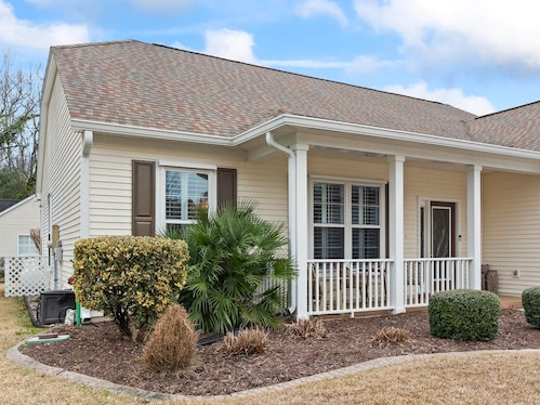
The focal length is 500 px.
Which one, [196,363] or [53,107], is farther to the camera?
[53,107]

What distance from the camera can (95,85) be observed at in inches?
344

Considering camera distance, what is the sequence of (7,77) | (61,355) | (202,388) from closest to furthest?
(202,388)
(61,355)
(7,77)

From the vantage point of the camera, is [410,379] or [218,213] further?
[218,213]

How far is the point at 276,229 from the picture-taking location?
24.7 feet

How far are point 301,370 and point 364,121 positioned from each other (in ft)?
22.3

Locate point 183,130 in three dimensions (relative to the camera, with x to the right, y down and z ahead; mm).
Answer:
(-1349, -1123, 7857)

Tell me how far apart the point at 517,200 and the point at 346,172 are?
159 inches

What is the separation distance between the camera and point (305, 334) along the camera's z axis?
640 centimetres

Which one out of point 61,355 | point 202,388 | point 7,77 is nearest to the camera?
point 202,388

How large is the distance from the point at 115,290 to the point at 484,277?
8265mm

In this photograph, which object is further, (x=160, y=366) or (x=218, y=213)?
(x=218, y=213)

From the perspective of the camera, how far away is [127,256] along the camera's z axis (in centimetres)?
581

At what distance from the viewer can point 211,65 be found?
465 inches

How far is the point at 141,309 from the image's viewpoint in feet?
19.6

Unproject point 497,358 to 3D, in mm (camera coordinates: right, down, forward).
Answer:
(2447, 1683, 5271)

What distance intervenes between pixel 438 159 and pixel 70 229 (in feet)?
21.4

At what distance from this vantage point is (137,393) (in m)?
4.26

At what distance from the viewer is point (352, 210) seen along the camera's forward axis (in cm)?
966

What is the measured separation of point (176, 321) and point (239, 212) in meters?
2.84

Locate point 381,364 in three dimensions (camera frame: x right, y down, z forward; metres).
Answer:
(1.16, 1.68, 5.13)

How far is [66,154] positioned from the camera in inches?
376

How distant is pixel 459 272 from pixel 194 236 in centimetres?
499
